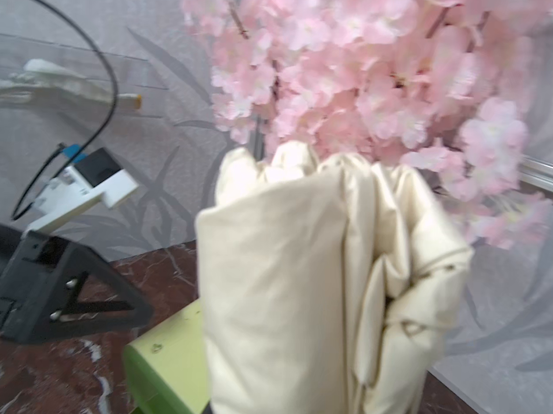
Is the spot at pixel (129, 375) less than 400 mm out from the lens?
Yes.
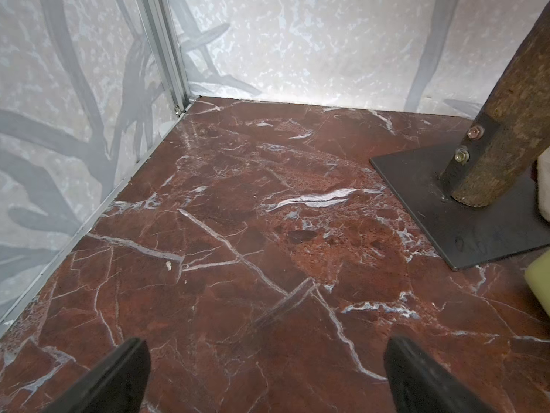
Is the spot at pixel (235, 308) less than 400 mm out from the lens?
Yes.
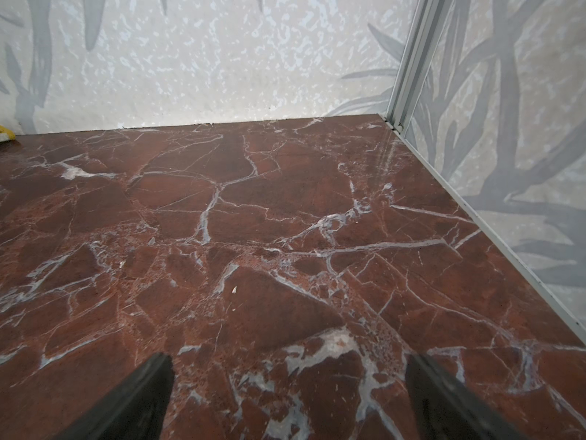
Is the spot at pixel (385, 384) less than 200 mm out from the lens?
Yes.
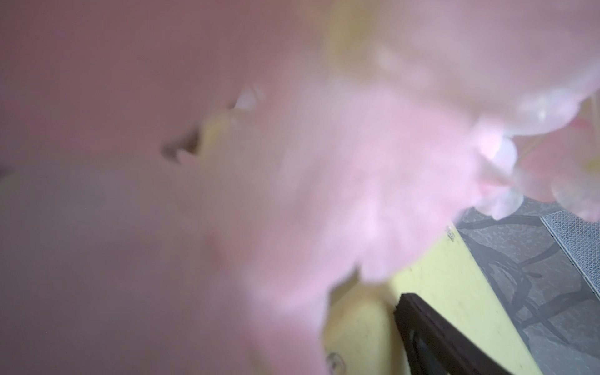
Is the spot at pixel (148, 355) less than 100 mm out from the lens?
Yes.
